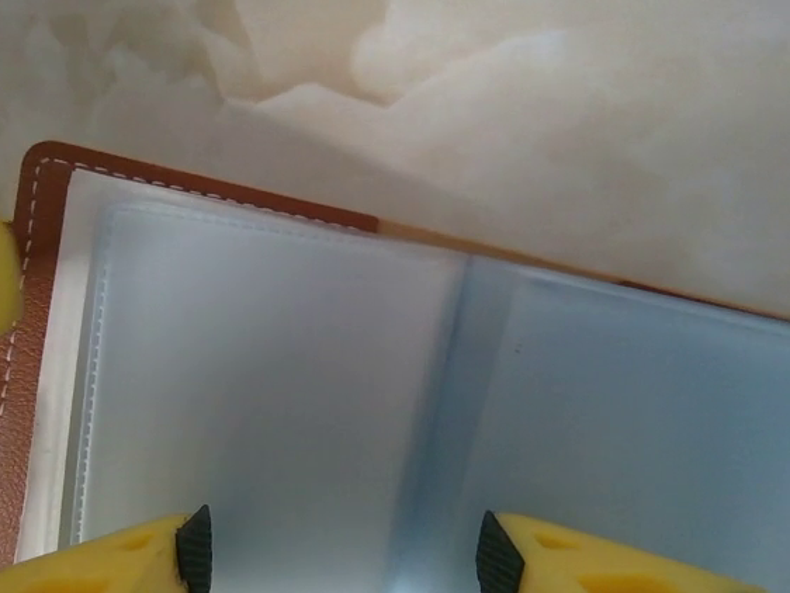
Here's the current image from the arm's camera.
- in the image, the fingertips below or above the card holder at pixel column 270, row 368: below
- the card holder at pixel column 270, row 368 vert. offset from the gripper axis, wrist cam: 0.018 metres up
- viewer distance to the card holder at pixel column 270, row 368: 0.110 metres
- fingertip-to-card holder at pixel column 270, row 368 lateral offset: 0.014 metres left
